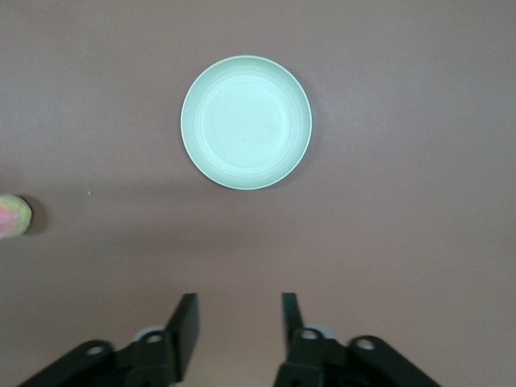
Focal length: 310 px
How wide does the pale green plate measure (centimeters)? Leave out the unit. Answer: 22.4
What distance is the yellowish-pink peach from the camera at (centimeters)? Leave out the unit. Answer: 54.5
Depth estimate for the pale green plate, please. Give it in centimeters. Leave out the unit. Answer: 54.8
